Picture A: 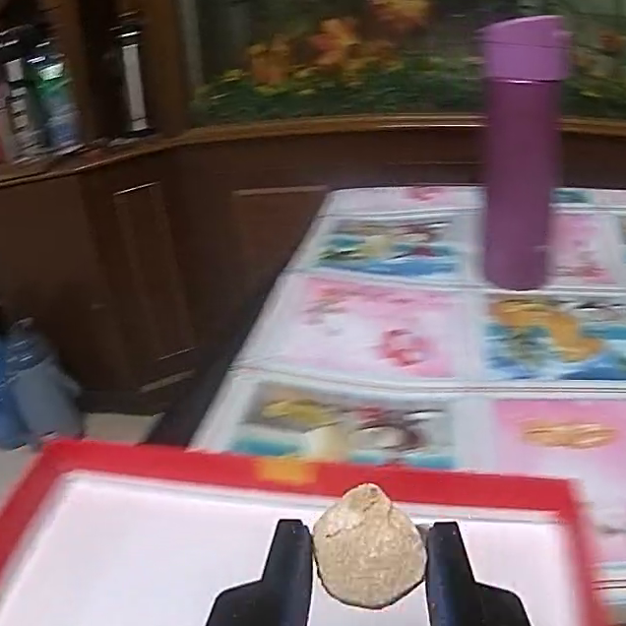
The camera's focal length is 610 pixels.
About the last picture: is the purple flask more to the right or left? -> right
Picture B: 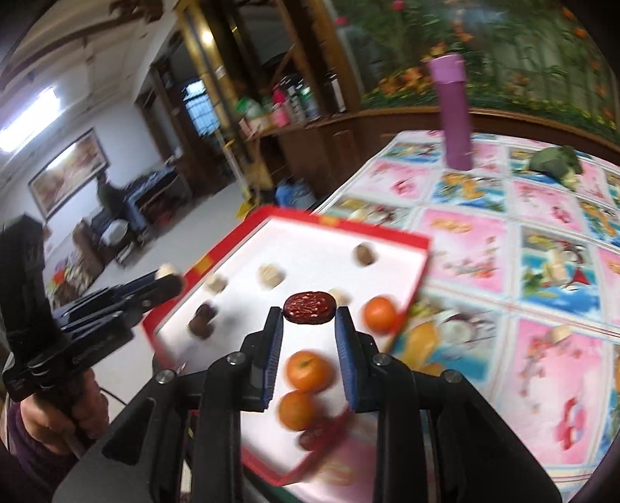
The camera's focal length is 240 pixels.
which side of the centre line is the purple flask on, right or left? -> right
